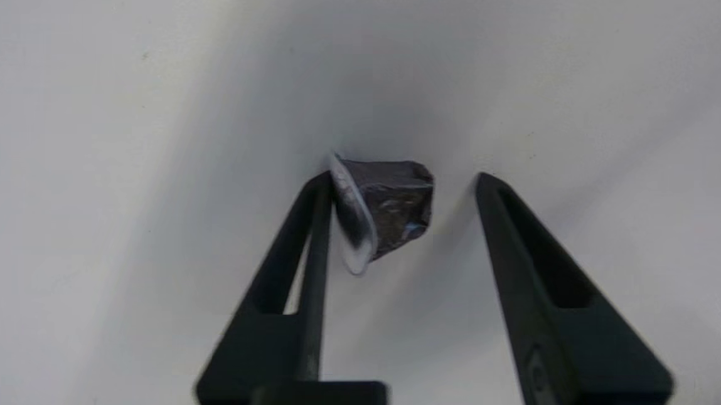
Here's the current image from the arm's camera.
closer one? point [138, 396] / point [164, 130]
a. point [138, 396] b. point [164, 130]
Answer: b
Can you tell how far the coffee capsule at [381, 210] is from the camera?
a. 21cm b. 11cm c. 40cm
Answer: b
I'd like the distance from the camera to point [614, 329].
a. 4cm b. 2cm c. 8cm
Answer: c
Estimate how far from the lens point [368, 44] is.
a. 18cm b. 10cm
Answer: b
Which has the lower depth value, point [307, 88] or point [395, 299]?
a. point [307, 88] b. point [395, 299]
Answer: a
